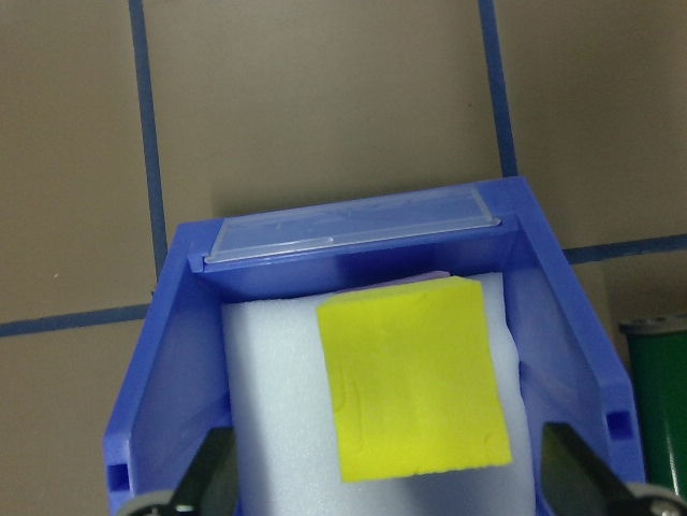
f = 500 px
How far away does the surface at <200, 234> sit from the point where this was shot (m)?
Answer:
0.273 m
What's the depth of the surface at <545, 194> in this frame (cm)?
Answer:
31.5 cm
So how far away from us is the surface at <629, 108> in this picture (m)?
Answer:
0.313 m
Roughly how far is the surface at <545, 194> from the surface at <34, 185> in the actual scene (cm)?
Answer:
34.2 cm
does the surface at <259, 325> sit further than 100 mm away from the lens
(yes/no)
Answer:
yes
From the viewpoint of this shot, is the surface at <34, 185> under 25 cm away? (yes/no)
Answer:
no
